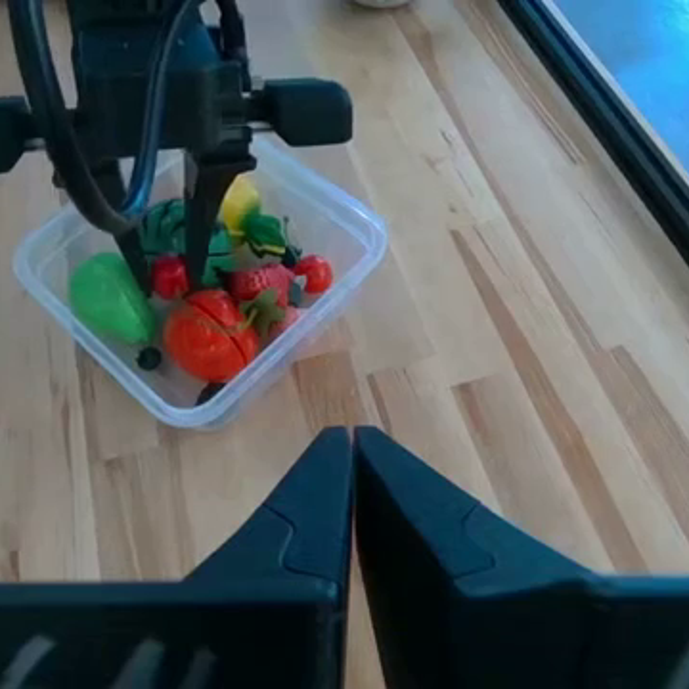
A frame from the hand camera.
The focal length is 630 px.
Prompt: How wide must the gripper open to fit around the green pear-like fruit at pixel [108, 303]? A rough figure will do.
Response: 4 cm

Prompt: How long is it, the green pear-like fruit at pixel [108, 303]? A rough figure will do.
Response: 6 cm

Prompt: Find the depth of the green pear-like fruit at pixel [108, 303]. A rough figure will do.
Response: 37 cm

